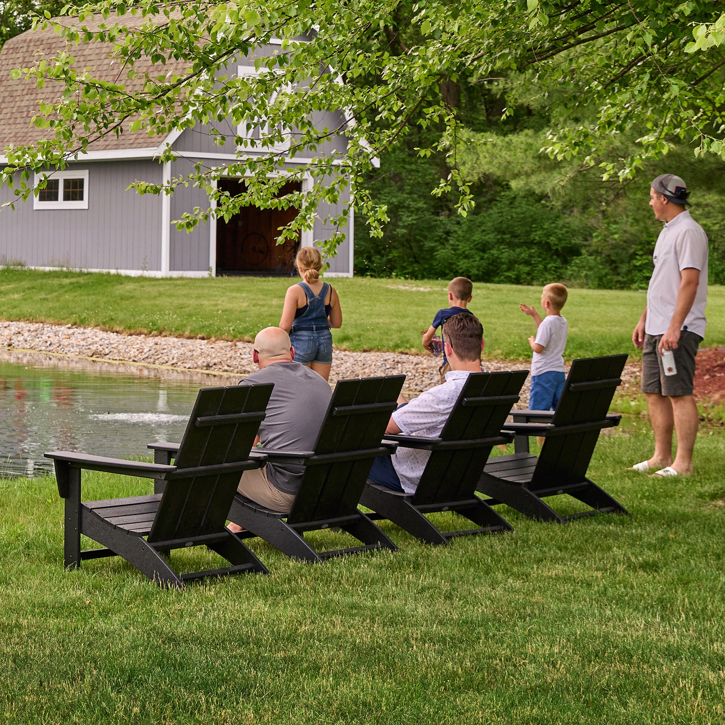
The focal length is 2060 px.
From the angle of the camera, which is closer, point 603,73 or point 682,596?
point 682,596

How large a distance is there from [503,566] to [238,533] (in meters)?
1.75

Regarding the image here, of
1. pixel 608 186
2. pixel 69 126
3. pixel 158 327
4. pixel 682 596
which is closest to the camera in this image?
pixel 682 596

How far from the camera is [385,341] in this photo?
124ft

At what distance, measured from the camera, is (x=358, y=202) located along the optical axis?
17656 millimetres

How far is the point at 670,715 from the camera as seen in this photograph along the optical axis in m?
7.29

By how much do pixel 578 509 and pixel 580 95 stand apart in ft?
22.8

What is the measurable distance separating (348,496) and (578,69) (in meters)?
8.04

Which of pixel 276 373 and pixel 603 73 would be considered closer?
pixel 276 373

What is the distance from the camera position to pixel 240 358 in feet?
116

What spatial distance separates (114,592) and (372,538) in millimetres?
2538

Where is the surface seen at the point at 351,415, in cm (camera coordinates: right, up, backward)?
(-6, -30, -1152)

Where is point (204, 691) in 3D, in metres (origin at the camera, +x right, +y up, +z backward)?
(-0.58, -1.20, -7.54)

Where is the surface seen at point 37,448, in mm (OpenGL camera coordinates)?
(-3104, -817, -19734)

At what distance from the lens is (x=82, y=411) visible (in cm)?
2458

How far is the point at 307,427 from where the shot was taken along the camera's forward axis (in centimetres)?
1208

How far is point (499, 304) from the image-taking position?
5041 centimetres

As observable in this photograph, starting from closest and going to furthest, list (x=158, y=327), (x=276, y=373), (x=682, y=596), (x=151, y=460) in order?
1. (x=682, y=596)
2. (x=276, y=373)
3. (x=151, y=460)
4. (x=158, y=327)

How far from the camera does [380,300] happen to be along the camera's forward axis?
49531 millimetres

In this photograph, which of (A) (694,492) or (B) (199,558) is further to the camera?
(A) (694,492)

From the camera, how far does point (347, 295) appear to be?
50.6 metres

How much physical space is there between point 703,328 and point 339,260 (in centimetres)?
4510

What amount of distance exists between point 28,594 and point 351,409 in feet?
7.80
